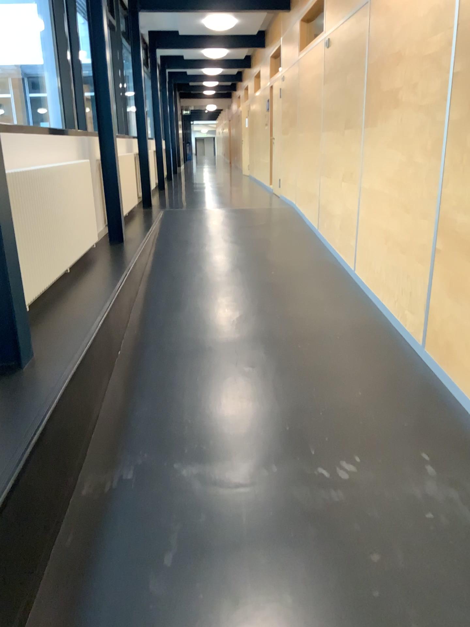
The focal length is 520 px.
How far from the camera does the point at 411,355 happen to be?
346cm

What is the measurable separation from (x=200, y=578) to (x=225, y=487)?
50 centimetres

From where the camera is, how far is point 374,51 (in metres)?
4.09

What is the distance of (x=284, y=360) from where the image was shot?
135 inches

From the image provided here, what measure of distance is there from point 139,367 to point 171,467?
105 cm

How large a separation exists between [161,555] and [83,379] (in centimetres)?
95

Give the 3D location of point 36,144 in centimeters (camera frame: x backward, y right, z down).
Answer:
(-349, -133, -109)

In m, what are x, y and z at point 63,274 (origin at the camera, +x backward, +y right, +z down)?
(-3.90, -1.28, -0.24)

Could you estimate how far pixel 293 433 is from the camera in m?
2.69

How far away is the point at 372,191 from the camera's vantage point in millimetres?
4281

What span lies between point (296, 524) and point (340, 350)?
165cm

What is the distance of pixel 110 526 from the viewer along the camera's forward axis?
2078 mm

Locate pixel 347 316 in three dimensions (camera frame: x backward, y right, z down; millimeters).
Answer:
(-4055, 889, 73)

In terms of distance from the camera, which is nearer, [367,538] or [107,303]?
[367,538]

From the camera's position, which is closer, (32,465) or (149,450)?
(32,465)

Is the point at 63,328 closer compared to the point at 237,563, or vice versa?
the point at 237,563

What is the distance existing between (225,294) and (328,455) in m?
2.26

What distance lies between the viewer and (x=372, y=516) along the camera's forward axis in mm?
2105

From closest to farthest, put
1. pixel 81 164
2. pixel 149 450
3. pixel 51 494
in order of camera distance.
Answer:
1. pixel 51 494
2. pixel 149 450
3. pixel 81 164

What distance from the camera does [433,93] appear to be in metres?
3.09

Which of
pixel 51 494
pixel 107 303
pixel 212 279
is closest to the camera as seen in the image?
pixel 51 494

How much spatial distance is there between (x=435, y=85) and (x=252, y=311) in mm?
2040

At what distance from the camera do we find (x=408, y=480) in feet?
7.65
